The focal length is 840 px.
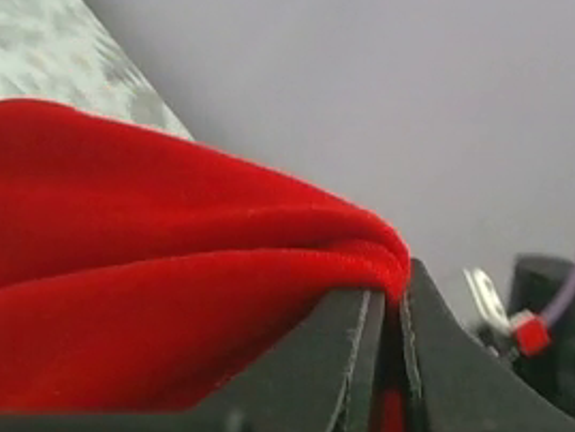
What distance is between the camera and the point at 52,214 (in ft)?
0.522

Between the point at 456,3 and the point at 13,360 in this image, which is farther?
the point at 456,3

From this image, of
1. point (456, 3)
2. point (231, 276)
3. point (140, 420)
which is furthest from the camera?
point (456, 3)

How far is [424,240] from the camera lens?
91.9 centimetres

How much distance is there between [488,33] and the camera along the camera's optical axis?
32.01 inches

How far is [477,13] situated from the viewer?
81.2 centimetres

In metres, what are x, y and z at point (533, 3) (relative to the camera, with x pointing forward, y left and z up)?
(0.782, -0.239, 0.206)

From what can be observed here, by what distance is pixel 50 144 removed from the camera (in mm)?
165

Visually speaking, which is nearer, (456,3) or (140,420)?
(140,420)

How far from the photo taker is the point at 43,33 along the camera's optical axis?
923 millimetres

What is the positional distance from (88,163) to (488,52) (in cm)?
71.6

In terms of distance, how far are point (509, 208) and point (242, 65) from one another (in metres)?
0.342

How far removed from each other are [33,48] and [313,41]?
29.1 centimetres

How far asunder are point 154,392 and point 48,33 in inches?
33.76

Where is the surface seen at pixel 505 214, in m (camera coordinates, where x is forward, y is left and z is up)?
(0.864, -0.230, 0.001)

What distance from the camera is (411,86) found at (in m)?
0.870

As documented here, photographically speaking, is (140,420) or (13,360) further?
(13,360)

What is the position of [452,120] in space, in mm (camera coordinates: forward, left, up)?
(860, -173, 99)

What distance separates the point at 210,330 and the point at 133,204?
0.037 meters

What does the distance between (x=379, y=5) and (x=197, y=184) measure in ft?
2.443

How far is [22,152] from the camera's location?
0.546 feet

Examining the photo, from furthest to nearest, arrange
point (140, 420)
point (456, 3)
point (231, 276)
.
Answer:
point (456, 3)
point (231, 276)
point (140, 420)

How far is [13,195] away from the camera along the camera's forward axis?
0.538ft
